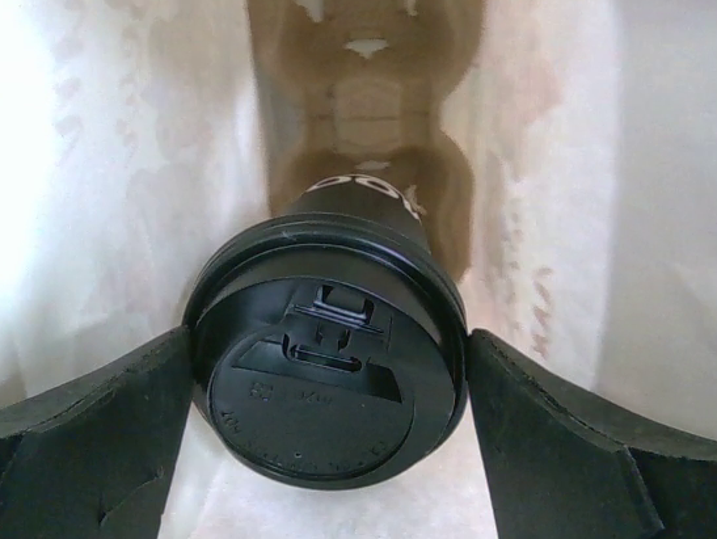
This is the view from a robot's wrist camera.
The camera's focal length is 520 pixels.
Input: For this image, is the camera closer to point [607, 442] or not, when compared with point [315, 459]? Answer yes or no.
Output: Yes
Input: For this image, is the camera closer to point [125, 399] or not, when compared with point [438, 333]? Answer yes or no.
Output: Yes
Input: For this image, is the camera closer to point [607, 460] or not, when compared with point [497, 516]? Answer yes or no.
Output: Yes
Input: Between point [438, 333] and point [125, 399], what's the distance?
Output: 2.9in
Input: Estimate depth: point [519, 421].
Output: 4.1in
